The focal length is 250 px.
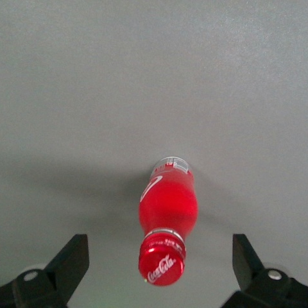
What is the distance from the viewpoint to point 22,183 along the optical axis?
1.076ft

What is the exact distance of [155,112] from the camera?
0.30 metres

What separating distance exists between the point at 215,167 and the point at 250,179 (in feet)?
0.16

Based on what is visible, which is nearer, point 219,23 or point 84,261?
point 84,261

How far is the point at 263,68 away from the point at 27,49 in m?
0.27

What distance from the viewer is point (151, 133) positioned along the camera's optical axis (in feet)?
0.99

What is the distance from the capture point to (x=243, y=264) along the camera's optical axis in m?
0.11

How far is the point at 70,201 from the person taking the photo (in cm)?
32.8

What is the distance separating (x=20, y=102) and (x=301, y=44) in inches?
13.23

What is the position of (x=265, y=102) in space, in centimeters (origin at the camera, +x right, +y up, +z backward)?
(13.4, 6.1, -28.5)

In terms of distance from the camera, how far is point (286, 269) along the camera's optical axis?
0.32 metres

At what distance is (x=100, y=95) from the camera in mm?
299

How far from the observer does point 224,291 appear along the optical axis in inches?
13.28

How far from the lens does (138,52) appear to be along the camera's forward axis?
0.937 ft

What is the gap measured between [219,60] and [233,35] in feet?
0.10

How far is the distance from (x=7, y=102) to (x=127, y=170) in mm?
165

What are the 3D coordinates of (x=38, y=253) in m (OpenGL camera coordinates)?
(-0.156, -0.136, -0.346)

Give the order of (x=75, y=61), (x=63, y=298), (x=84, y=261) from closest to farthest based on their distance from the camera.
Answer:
(x=63, y=298)
(x=84, y=261)
(x=75, y=61)

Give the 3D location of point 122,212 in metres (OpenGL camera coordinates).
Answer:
(-0.040, -0.076, -0.325)

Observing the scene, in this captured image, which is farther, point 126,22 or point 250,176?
point 250,176

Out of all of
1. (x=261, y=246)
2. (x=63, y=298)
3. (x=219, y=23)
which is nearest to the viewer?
(x=63, y=298)

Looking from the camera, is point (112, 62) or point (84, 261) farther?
point (112, 62)

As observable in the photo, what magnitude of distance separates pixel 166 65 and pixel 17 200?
0.838 feet
